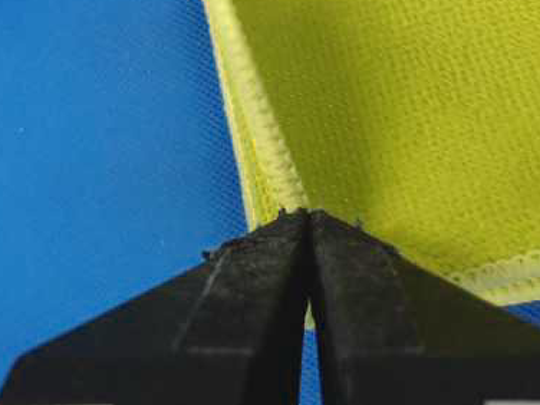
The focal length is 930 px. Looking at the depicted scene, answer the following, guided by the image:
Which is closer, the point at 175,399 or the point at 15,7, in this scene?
the point at 175,399

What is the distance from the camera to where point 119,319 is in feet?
0.325

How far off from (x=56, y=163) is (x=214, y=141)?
0.136 ft

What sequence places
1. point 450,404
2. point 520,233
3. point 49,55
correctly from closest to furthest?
point 450,404
point 520,233
point 49,55

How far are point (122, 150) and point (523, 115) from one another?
0.099m

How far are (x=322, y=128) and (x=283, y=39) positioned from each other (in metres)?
0.021

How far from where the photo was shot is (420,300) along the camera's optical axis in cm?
10.3

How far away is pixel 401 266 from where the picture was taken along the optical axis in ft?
0.385

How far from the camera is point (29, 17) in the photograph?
9.41 inches

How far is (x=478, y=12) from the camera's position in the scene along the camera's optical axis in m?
0.185

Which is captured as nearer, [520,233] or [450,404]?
[450,404]

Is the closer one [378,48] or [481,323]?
[481,323]

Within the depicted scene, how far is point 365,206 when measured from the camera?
0.574 ft

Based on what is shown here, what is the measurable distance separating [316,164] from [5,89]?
10.0 centimetres

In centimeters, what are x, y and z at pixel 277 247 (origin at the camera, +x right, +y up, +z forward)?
(0.1, -0.6, 12.9)

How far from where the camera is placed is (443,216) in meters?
0.172

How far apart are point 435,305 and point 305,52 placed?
0.097m

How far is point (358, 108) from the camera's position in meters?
0.183

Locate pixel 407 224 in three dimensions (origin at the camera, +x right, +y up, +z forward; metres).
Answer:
(0.025, -0.004, 0.173)

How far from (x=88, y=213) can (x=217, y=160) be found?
1.38 inches

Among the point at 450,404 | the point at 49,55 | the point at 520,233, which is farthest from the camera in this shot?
the point at 49,55

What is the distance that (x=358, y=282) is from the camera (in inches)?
4.37

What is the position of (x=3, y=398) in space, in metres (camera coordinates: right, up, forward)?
(-0.023, -0.017, 0.081)
